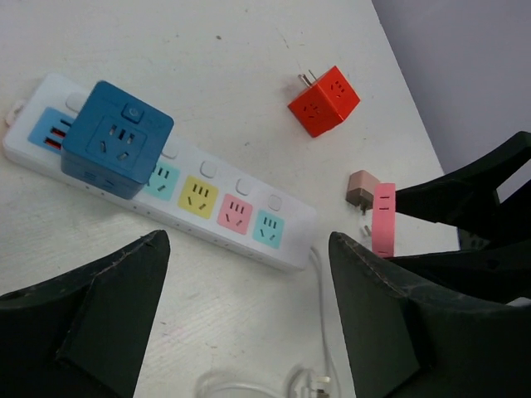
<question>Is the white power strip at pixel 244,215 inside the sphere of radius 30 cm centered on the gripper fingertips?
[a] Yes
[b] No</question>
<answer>a</answer>
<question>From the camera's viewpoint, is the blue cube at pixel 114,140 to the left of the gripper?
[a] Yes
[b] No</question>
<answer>a</answer>
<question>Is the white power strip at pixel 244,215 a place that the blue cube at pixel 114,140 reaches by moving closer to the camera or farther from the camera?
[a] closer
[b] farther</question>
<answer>b</answer>
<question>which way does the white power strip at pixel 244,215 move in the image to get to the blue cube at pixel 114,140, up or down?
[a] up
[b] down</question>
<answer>a</answer>
